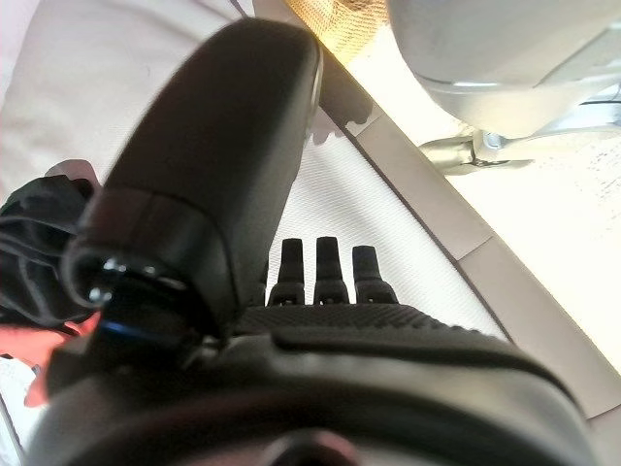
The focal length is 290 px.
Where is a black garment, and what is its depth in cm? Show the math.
Location: (40, 216)
Edges: (46, 177), (46, 327)
Size in the image = 327 - 177 = 150 px
Real size ≈ 18.3 cm
Depth = focal length · real size / size in the image = 290 · 18.3 / 150 = 35.4 cm
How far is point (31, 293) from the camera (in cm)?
31.5
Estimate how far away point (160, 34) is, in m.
0.398
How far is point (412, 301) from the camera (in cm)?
33.1
